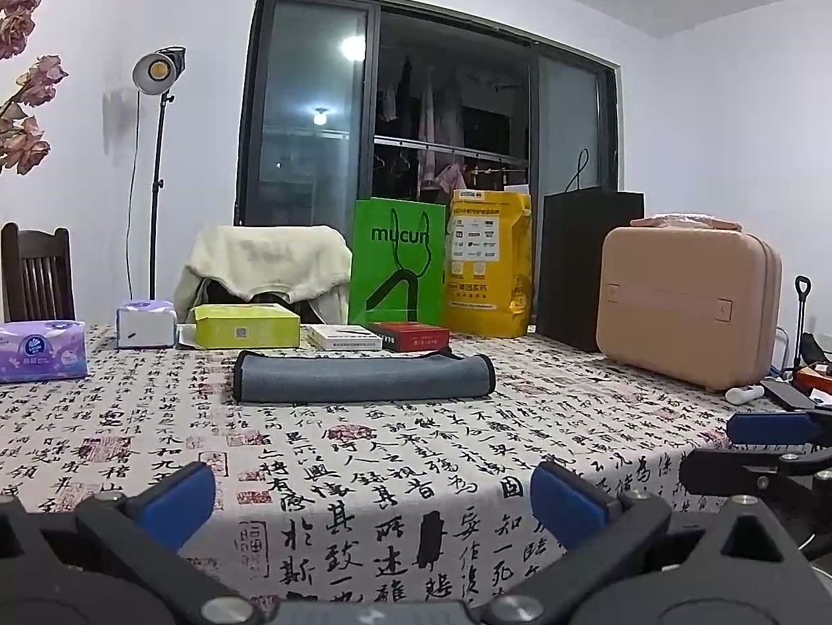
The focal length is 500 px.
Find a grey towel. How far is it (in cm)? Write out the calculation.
Location: (364, 376)
Edges: (233, 378), (495, 374)
Size in pixels = √((495 - 233)² + (378 - 374)²) = 262 px
Physical size ≈ 29.4 cm
Distance from the camera = focal length × physical size / size in pixels = 500 × 29.4 / 262 = 56.1 cm
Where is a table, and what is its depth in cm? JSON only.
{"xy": [46, 453], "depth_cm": 32.4}
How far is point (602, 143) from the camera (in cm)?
285.1
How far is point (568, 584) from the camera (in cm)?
6.4
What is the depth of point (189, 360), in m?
0.678
